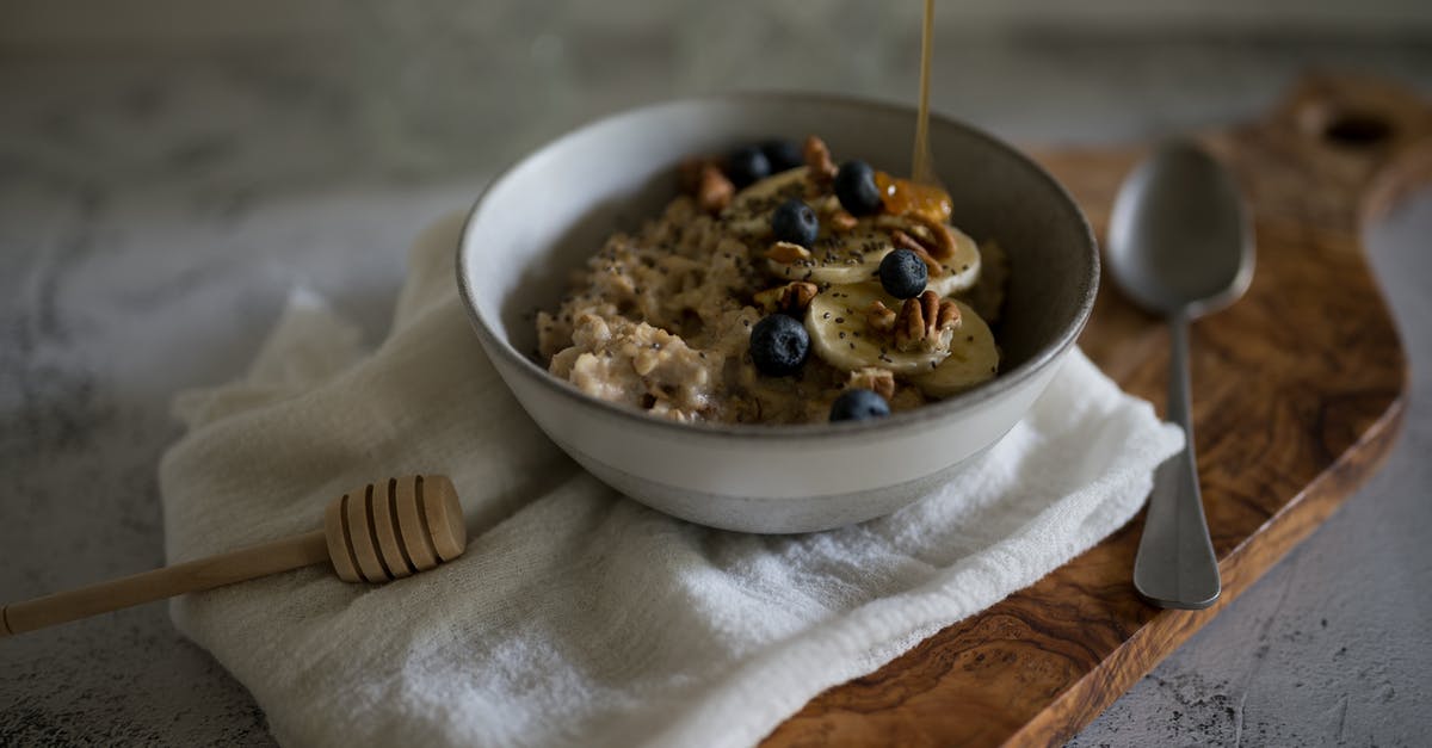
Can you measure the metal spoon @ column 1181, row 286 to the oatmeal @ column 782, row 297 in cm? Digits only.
15.4
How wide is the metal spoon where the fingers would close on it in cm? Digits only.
3.7
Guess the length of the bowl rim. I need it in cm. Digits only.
13.9
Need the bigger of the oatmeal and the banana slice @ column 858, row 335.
oatmeal
